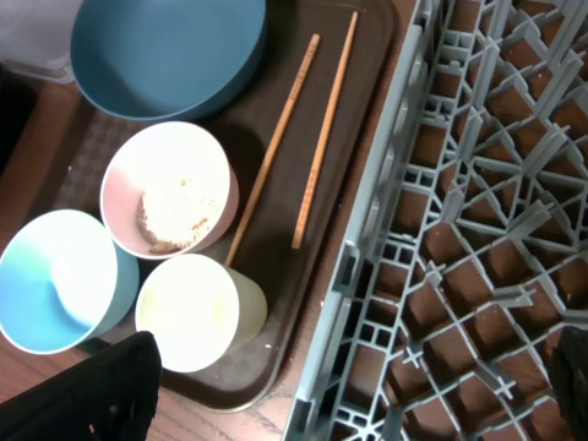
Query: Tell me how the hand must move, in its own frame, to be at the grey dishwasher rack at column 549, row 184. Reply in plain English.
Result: Measured from the fingertips in the end effector's frame, the grey dishwasher rack at column 549, row 184 lies 6.4 in to the right, 1.5 in down and 9.2 in forward.
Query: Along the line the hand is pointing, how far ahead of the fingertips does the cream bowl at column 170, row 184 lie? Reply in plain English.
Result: Depth-wise, along the approach, the cream bowl at column 170, row 184 lies in front of the fingers by 11.0 in.
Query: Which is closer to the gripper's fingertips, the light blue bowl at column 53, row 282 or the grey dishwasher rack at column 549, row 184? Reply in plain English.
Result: In the comparison of the light blue bowl at column 53, row 282 and the grey dishwasher rack at column 549, row 184, the gripper's nearest is the grey dishwasher rack.
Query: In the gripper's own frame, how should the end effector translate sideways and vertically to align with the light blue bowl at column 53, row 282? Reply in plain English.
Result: To center the light blue bowl at column 53, row 282 on the tool axis, the gripper moves 11.2 in to the left and 5.5 in down.
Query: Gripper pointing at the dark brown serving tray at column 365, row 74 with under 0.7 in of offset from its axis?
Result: Nope.
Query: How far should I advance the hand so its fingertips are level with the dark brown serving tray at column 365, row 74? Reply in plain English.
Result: Along where the gripper points, the separation between its tips and the dark brown serving tray at column 365, row 74 is 12.9 in.
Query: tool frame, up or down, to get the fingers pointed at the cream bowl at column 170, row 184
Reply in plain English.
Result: In the gripper frame, pointing straight at the cream bowl at column 170, row 184 requires the gripper to move down.
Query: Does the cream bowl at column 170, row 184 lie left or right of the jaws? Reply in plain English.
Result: To line up with the cream bowl at column 170, row 184, the gripper must shift left.
